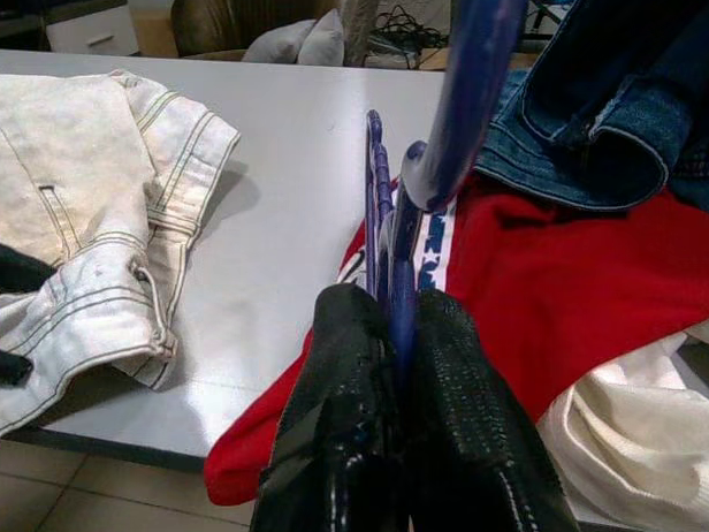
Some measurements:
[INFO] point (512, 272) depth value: 10 inches
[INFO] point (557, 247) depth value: 10 inches
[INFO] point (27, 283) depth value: 10 inches
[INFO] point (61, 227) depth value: 11 inches
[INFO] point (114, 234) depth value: 10 inches
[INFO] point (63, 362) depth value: 8 inches
